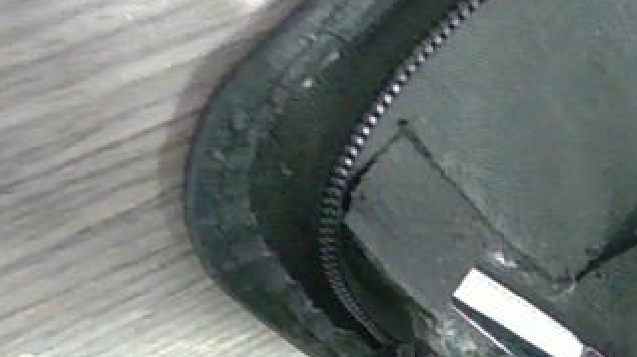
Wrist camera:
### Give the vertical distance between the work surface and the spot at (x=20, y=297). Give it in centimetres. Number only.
0.0

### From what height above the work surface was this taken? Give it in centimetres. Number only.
10.4

